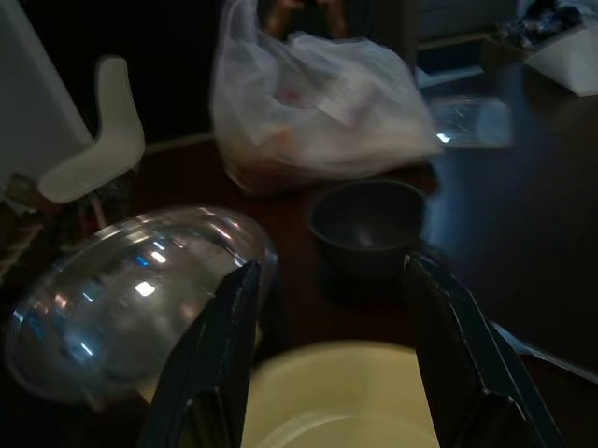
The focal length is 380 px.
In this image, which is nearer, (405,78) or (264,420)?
(264,420)

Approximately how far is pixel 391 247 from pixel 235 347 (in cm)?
19.9

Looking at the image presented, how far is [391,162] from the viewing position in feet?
1.397

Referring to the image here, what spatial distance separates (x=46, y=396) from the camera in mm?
179

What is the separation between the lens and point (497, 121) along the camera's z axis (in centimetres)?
50.8

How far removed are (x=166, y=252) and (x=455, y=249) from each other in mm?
234

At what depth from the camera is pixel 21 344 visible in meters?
0.215

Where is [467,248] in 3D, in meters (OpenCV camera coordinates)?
(0.138, 0.020, 0.320)

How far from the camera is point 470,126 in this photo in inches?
19.98

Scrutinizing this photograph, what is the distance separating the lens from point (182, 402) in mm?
63

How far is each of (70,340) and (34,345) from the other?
0.063 ft

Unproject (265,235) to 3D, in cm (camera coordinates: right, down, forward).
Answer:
(-2.6, 0.8, 27.0)

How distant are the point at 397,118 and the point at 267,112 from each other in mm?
144

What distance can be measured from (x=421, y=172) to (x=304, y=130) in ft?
0.466

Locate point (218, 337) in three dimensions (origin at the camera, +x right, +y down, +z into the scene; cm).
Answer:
(-1.7, 2.3, 7.7)

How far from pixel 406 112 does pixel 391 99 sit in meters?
0.023

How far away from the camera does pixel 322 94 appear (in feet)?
1.389

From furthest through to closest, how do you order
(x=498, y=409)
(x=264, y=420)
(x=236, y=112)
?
1. (x=236, y=112)
2. (x=264, y=420)
3. (x=498, y=409)

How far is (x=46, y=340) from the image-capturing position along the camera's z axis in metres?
0.227

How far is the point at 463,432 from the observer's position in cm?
7.2

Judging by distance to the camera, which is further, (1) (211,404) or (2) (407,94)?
(2) (407,94)

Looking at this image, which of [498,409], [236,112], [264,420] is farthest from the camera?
[236,112]

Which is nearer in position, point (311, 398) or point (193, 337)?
point (193, 337)
